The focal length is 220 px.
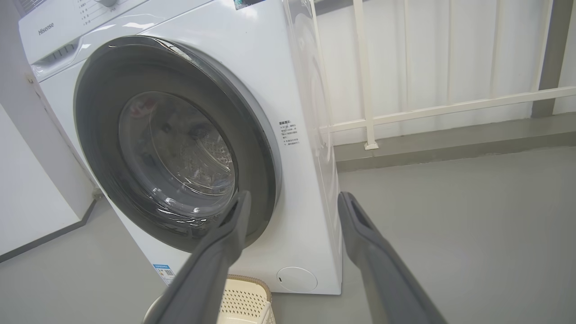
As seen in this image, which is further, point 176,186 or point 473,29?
point 473,29

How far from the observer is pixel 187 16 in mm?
344

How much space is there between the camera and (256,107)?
37.0 centimetres

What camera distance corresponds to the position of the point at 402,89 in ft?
3.40

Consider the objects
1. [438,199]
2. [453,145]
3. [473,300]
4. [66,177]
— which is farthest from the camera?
[66,177]

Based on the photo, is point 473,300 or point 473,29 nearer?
point 473,300

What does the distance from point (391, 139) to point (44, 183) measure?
1955 mm

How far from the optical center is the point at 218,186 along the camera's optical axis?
508mm

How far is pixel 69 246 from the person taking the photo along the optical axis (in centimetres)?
114.1

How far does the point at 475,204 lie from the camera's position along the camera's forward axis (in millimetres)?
713

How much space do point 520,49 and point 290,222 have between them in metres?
1.22

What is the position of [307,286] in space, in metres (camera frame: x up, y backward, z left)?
(-0.309, -0.538, -0.054)

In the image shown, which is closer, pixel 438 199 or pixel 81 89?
pixel 81 89

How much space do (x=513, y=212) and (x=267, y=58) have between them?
838mm

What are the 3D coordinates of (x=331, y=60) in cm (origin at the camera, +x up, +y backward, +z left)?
(47.8, -103.8, -21.7)

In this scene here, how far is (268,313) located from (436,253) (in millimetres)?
472

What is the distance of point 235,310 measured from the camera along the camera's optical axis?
56.2 cm

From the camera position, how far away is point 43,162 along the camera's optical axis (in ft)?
3.91

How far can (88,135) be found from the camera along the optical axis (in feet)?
1.50

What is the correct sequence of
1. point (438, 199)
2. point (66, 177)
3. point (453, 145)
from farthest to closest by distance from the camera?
point (66, 177)
point (453, 145)
point (438, 199)

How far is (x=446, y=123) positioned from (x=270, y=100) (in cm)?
112.2

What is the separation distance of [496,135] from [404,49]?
0.57m

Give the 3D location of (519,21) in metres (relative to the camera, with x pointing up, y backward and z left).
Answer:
(0.568, -0.822, -0.948)
